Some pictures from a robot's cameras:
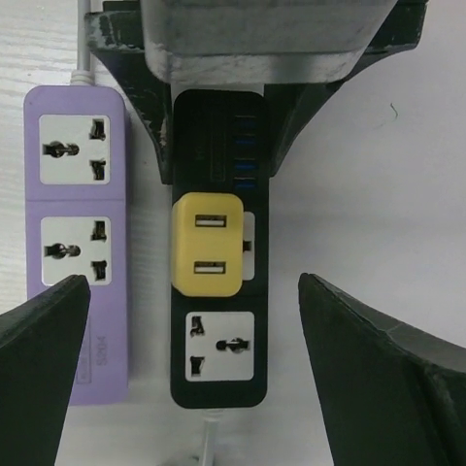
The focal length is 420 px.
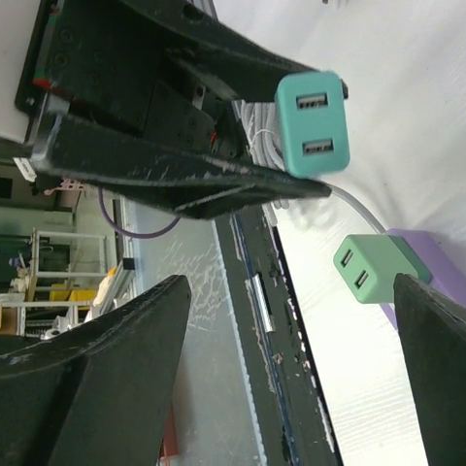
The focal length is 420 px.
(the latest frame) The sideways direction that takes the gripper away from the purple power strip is left.
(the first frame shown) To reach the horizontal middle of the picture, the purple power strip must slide right.
